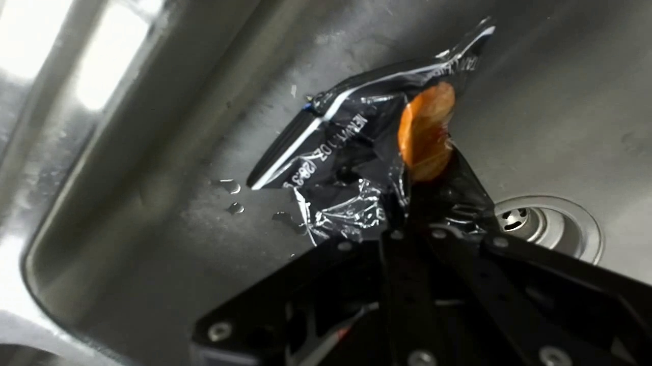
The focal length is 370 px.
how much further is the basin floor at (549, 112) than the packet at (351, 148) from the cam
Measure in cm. It's 9.9 cm farther away.
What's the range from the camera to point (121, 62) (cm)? Looks like 12.2 cm.
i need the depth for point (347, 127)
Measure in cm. The depth is 14.4 cm.
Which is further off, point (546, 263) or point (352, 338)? I'd go with point (546, 263).
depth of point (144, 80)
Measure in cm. Its depth is about 13.1 cm.
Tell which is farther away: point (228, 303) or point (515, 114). Point (515, 114).
